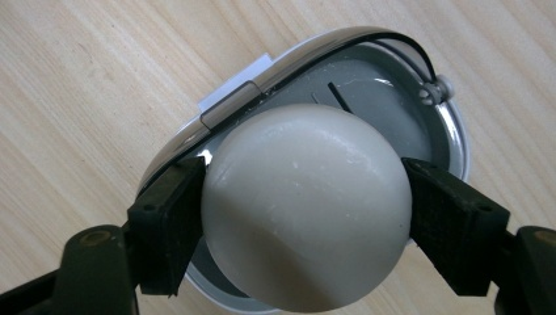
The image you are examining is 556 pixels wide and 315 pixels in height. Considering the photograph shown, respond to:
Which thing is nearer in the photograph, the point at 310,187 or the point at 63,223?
the point at 310,187

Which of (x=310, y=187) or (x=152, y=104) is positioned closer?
(x=310, y=187)

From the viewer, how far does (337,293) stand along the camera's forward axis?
0.083 metres

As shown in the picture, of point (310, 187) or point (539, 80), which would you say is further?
point (539, 80)

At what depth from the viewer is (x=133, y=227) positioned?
0.217 ft

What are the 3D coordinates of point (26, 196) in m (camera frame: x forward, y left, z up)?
(0.171, 0.152, -0.024)

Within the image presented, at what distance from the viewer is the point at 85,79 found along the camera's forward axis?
155mm

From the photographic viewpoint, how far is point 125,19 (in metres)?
0.148

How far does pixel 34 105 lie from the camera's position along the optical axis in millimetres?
160

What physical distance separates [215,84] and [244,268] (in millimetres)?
101

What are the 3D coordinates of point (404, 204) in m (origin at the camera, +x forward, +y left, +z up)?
(0.082, -0.037, -0.014)

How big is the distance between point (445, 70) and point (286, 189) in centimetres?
12.0

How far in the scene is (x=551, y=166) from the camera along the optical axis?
15.1 centimetres

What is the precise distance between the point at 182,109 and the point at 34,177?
0.332 ft

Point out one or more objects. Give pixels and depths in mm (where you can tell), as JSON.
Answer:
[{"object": "shallow oval dish", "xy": [420, 124]}, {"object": "off-white rounded bar", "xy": [304, 210], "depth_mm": 78}]

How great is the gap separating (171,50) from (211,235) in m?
0.109

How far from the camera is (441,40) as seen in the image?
142 millimetres

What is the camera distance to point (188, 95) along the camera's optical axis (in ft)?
0.505
